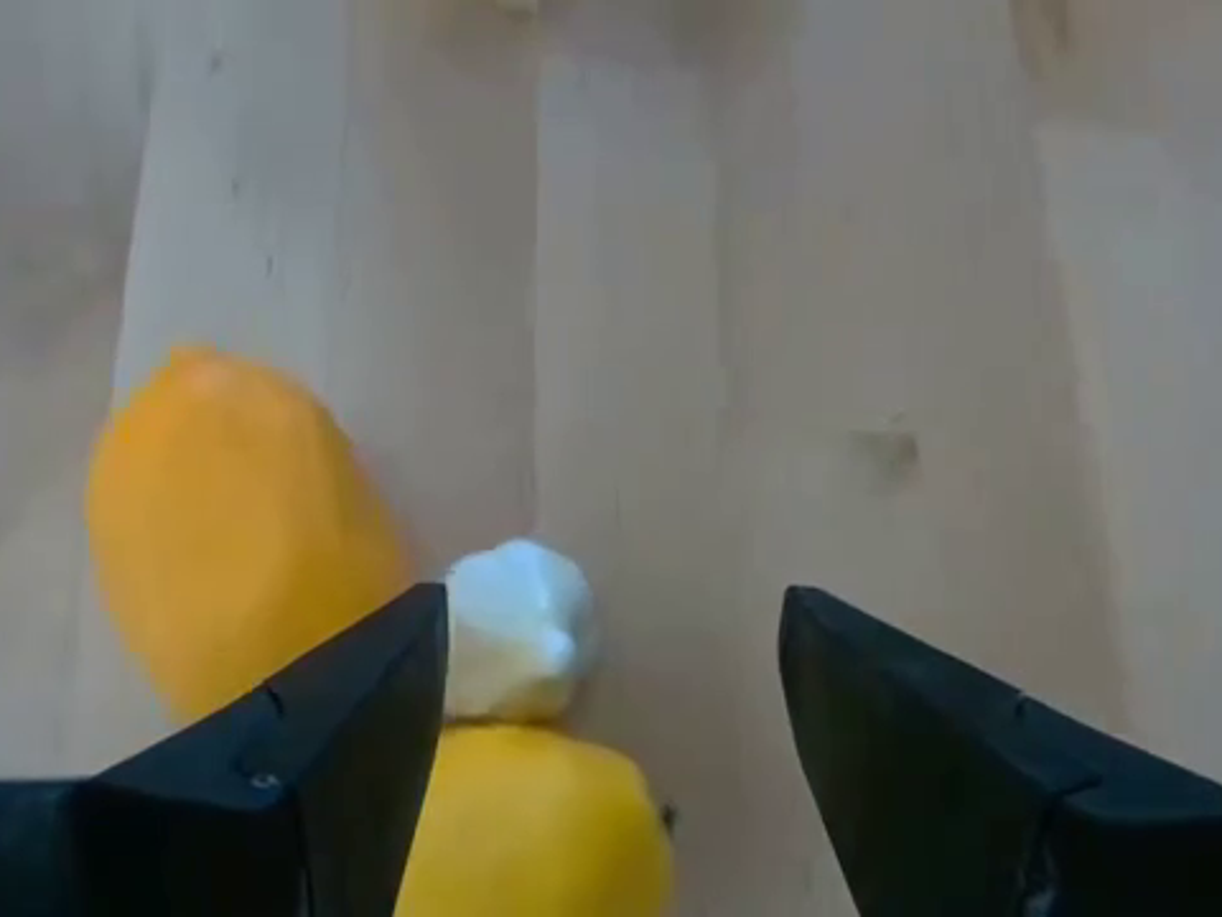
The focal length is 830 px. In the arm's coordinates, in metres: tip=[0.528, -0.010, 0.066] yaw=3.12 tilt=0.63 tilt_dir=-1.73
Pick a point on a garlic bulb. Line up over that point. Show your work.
Garlic bulb: pixel (515, 632)
Where the gripper would land: (575, 637)
Error right in the picture ~ -0.012 m
Error up in the picture ~ 0.001 m
Picture right, in the arm's axes = (cos(yaw), sin(yaw)) = (cos(3.12), sin(3.12)) = (-1.000, 0.022)
Picture up, in the arm's axes = (-sin(yaw), cos(yaw)) = (-0.022, -1.000)
Move = error right * picture right + error up * picture up = -0.012 * (-1.000, 0.022) + 0.001 * (-0.022, -1.000) = (0.012, -0.001) m
Target = tip + move = (0.528, -0.010) + (0.012, -0.001) = (0.540, -0.011) m
Distance to move = sqrt(0.012**2 + (-0.001)**2) = 0.012 m
Already lined up (within 0.02 m)? 0.012 < 0.02, so yes
